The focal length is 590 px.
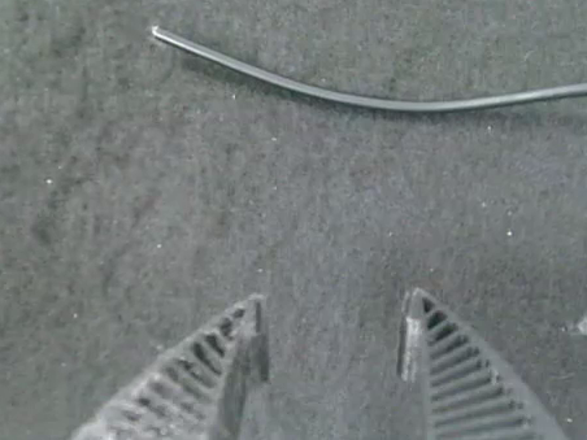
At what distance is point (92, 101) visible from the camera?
180 mm

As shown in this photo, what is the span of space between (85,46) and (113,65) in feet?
0.038

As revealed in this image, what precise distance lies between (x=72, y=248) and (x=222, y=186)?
0.155ft

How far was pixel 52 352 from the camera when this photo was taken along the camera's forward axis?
0.169m

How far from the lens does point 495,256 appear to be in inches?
6.04

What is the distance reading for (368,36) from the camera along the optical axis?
17.0cm

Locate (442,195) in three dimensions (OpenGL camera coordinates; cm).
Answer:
(4.0, 0.7, -15.8)

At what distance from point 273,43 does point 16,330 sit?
0.111 metres

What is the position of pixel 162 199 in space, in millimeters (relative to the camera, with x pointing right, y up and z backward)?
(-37, 6, -171)

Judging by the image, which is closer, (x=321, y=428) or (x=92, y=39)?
(x=321, y=428)

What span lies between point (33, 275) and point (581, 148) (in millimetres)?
156

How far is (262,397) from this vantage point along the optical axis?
0.513ft

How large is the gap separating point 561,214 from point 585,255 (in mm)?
12

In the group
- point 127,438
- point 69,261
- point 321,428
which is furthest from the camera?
point 69,261

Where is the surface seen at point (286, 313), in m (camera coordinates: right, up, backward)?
(-0.002, -0.025, -0.159)

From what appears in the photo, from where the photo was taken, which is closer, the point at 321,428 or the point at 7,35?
the point at 321,428

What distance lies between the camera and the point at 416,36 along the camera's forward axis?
0.168 meters

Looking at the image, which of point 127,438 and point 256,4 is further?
point 256,4

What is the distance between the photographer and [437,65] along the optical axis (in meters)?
0.165

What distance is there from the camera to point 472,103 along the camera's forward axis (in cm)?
15.9

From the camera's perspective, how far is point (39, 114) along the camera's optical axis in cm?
18.2

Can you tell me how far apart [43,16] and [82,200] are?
60 mm

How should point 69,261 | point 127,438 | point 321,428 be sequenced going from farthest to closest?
point 69,261 → point 321,428 → point 127,438
